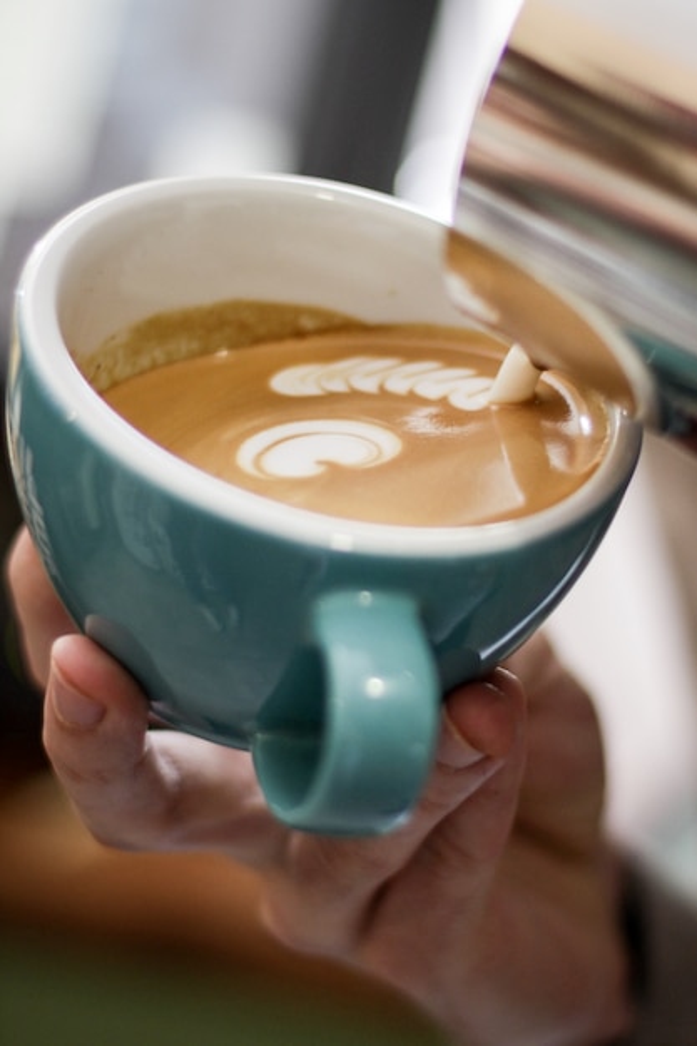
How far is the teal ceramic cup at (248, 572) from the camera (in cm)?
39.6
